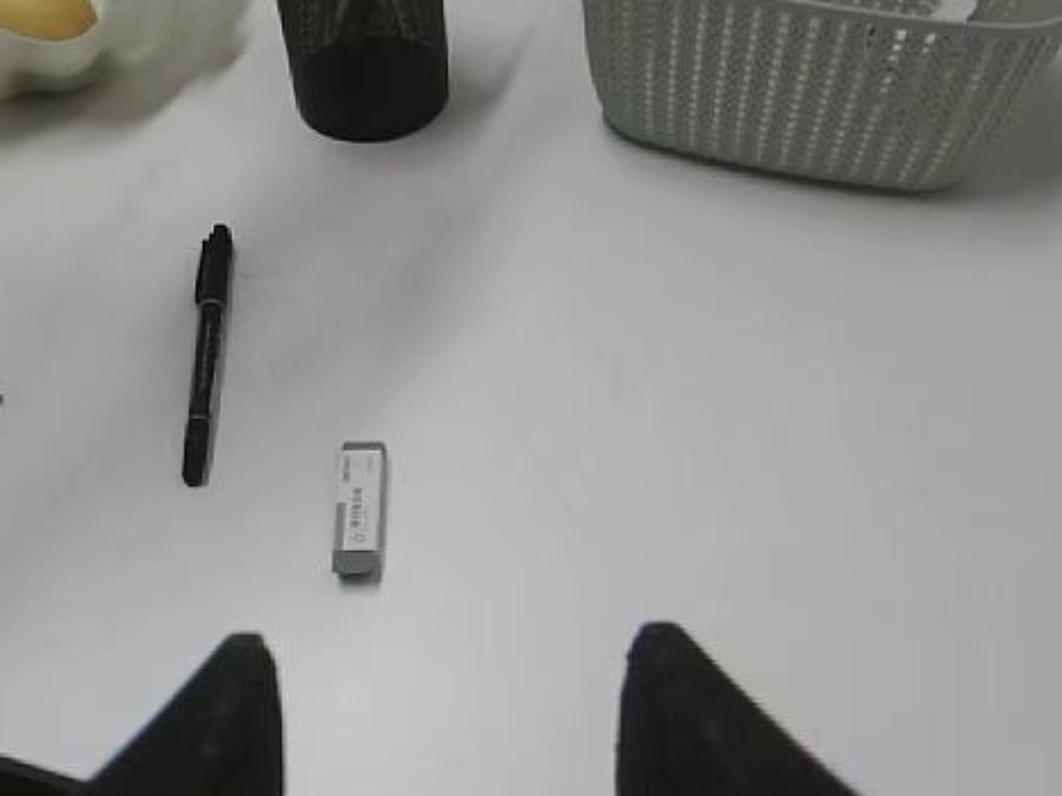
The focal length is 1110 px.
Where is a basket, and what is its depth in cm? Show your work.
Pixel: (842, 83)
Edge pixels: (596, 86), (1031, 86)
Size in pixels = 1031 - 596 = 435 px
Real size ≈ 17.2 cm
Depth = focal length · real size / size in pixels = 1110 · 17.2 / 435 = 43.9 cm
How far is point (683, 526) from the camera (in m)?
0.386
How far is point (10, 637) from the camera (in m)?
0.371
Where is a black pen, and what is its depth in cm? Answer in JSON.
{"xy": [217, 264], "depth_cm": 46.3}
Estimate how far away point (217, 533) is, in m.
0.392
